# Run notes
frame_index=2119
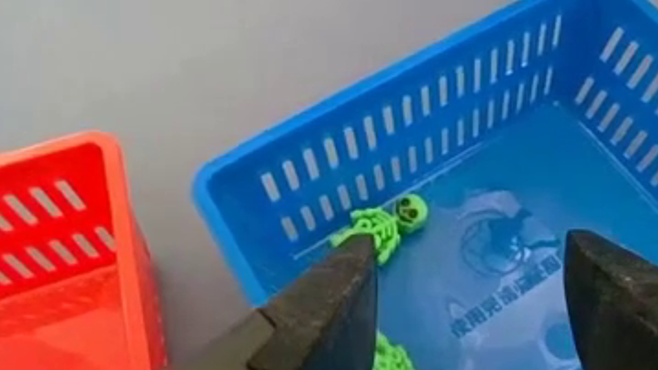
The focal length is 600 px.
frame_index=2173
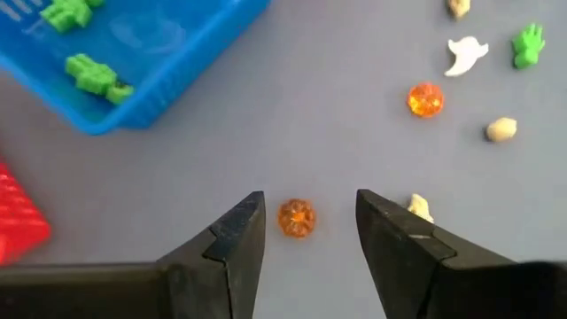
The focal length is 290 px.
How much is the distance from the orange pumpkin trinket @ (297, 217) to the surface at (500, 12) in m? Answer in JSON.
{"answer_m": 0.238}

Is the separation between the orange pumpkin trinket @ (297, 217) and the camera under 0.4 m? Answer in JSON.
{"answer": true}

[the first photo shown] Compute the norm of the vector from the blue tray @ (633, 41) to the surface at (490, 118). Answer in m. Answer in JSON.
{"answer_m": 0.057}

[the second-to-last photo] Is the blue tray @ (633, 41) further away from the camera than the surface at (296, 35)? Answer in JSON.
{"answer": false}

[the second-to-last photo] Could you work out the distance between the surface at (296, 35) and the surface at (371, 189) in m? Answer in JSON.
{"answer_m": 0.090}

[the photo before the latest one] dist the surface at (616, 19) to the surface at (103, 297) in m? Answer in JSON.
{"answer_m": 0.197}

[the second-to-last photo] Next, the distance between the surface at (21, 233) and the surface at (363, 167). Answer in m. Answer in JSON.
{"answer_m": 0.106}

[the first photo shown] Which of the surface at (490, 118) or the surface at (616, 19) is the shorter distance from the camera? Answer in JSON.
{"answer": "surface at (616, 19)"}

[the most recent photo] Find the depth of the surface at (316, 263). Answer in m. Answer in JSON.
{"answer_m": 0.173}

